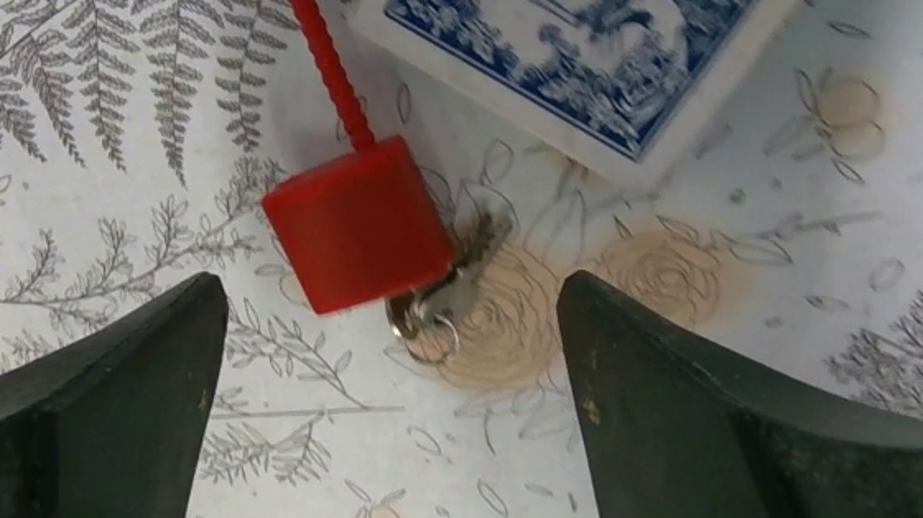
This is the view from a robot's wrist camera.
Question: How wide do my fingers need to spread to hold the red lock at (351,214)?
Answer: 3.4 centimeters

Question: I'd like the distance from the camera to the red lock at (351,214).
Answer: 15.4 centimeters

